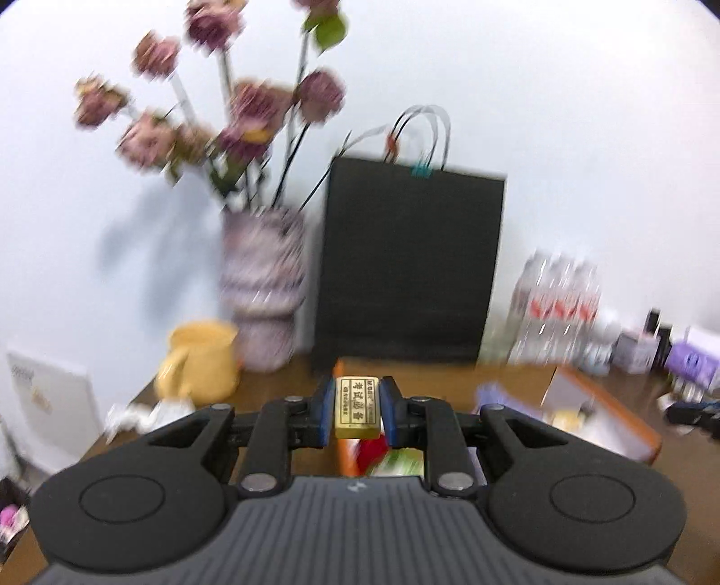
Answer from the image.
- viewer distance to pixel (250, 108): 30.6 centimeters
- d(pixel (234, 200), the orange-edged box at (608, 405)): 56.5 centimeters
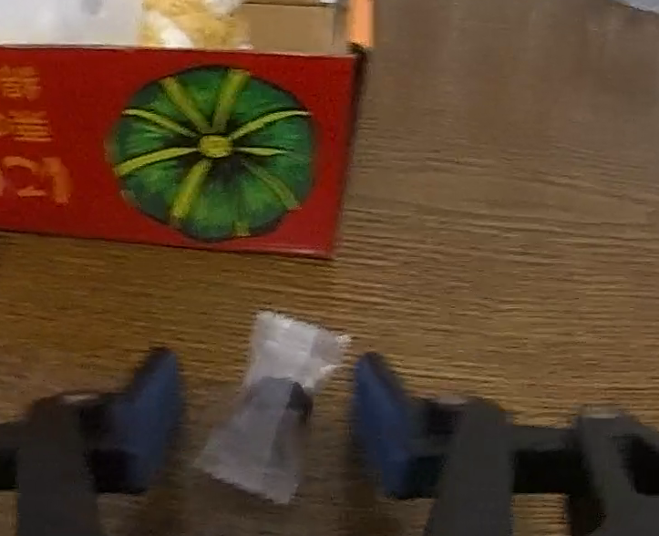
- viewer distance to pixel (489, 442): 8.6 centimeters
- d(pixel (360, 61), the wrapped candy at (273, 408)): 9.0 centimeters
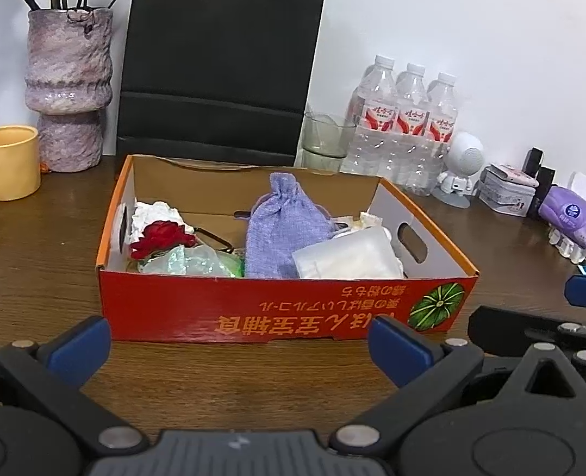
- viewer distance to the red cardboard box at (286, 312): 31.1 centimeters
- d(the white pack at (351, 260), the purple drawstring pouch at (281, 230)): 8.8 centimeters
